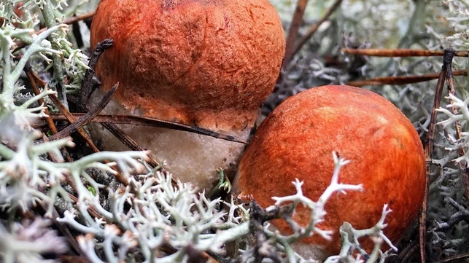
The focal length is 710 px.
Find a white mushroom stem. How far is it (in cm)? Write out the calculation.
Location: (175, 147)
Opposite edges: (92, 124), (235, 166)
Size in pixels = √((235 − 92)² + (166 − 124)²) = 149 px
True size ≈ 3.3 cm
Distance from the camera = focal length × true size / size in pixels = 710 × 3.3 / 149 = 15.7 cm
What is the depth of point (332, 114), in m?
0.150
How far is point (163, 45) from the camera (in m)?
0.148
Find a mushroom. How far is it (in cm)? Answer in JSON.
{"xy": [187, 63], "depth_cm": 14.9}
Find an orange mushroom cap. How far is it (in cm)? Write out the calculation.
Location: (314, 162)
Opposite edges: (249, 145), (424, 175)
Size in pixels = √((424 − 249)² + (175 − 145)²) = 178 px
True size ≈ 3.7 cm
Distance from the camera = focal length × true size / size in pixels = 710 × 3.7 / 178 = 14.8 cm
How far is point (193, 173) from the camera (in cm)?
16.0
